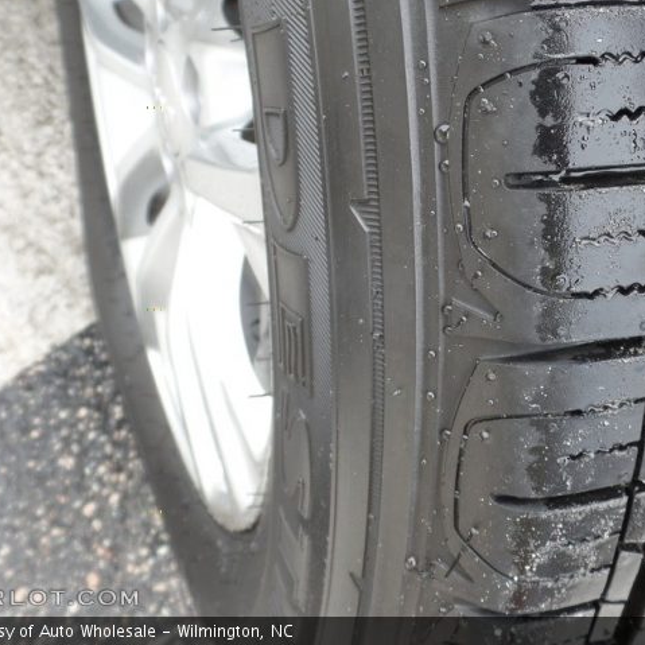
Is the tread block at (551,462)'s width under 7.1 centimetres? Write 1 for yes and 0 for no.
1

